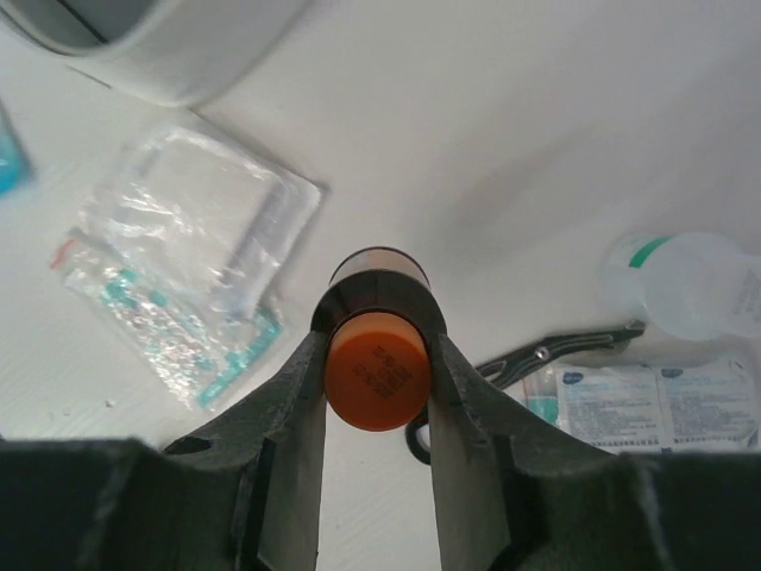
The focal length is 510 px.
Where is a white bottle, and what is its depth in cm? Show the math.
Location: (680, 280)
Edges: (697, 233), (697, 339)
Size in pixels = 339 - 233 = 106 px
Physical size ≈ 4.4 cm
Distance = focal length · physical size / size in pixels = 510 · 4.4 / 106 = 21.2 cm
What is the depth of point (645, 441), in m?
0.26
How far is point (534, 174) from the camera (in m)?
0.28
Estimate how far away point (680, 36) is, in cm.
26.4
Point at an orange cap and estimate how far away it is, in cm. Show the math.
Location: (376, 362)
Edges: (378, 312), (378, 431)
Size in pixels = 431 - 312 = 119 px
Physical size ≈ 3.1 cm
Distance = focal length · physical size / size in pixels = 510 · 3.1 / 119 = 13.3 cm
